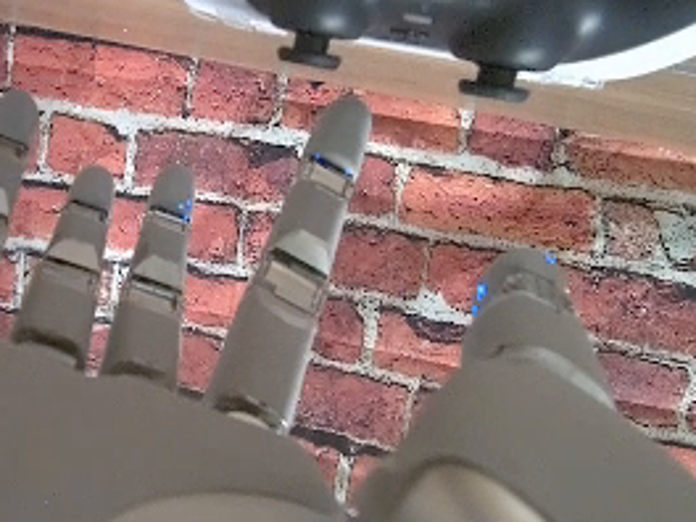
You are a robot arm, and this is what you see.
The distance from the camera to the surface at (378, 436) is 0.621m.
Of the surface at (270, 119) and the controller at (547, 3), the one nearer the lens is the controller at (547, 3).
The distance from the surface at (72, 162) to the controller at (547, 3) is 0.520m.
